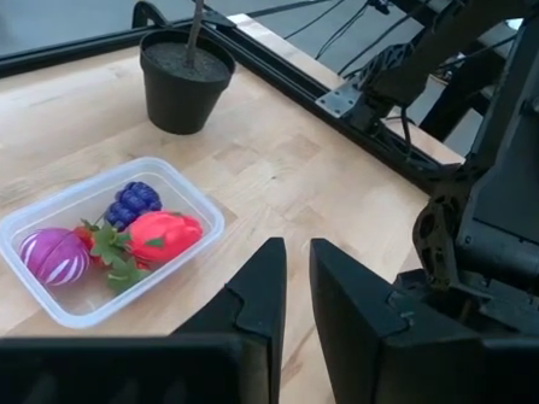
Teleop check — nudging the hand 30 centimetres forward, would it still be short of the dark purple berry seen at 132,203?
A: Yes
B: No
B
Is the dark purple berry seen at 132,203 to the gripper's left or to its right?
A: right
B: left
B
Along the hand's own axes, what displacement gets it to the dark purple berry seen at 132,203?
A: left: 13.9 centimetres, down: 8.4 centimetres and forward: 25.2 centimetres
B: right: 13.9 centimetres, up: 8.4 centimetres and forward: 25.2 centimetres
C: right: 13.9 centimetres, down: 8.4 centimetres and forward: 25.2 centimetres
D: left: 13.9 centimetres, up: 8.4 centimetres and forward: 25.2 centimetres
A
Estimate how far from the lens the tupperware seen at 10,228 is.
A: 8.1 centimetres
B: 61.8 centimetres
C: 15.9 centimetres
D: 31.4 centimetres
D
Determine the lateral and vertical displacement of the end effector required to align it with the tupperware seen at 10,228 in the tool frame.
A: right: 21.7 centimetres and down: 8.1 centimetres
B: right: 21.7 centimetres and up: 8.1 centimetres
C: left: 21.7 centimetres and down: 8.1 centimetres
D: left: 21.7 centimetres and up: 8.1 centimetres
C
